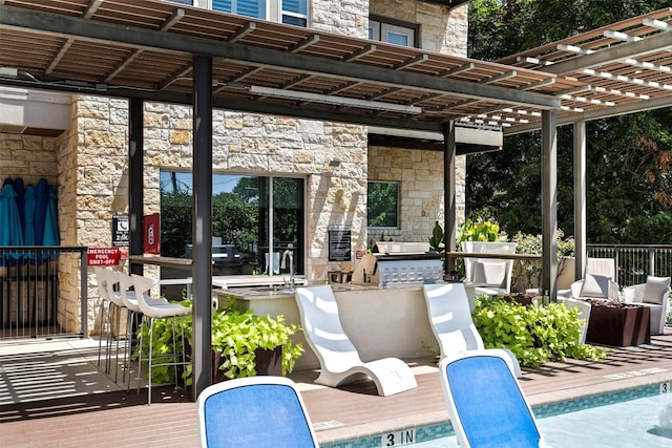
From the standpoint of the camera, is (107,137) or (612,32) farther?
(107,137)

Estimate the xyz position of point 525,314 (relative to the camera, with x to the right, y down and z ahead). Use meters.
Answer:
(2.23, 1.06, 8.19)

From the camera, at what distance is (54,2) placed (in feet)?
16.8

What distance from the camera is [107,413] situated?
571 cm

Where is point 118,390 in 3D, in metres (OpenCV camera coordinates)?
(-2.04, 1.57, 6.54)

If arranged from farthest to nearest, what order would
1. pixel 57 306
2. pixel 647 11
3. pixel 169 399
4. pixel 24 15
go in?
pixel 647 11 → pixel 57 306 → pixel 169 399 → pixel 24 15

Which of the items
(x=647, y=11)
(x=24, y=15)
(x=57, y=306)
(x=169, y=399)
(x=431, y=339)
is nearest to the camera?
(x=24, y=15)

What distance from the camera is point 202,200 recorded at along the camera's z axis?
6082 mm

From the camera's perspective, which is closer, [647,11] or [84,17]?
[84,17]

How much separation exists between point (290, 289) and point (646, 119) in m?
16.2

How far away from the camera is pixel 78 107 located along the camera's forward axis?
31.7 feet

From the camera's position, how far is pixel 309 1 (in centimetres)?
1148

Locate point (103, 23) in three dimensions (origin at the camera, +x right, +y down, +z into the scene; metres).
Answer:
(-1.85, -1.59, 5.54)

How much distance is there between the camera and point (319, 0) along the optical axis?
11.6 meters

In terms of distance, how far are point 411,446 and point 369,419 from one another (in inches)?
15.7

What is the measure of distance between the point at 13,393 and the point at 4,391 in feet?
0.49

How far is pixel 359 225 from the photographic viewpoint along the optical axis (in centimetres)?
1209

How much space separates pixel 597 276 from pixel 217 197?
612cm

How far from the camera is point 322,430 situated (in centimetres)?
517

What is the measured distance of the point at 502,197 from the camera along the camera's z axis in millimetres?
23797

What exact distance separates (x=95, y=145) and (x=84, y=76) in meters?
2.65

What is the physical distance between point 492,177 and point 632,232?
17.8 feet

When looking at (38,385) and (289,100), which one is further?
(289,100)
